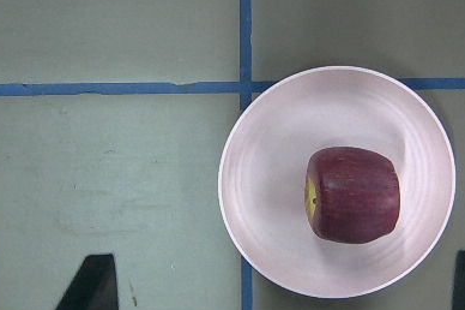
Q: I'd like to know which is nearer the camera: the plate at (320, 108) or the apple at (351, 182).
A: The apple, by the look of it.
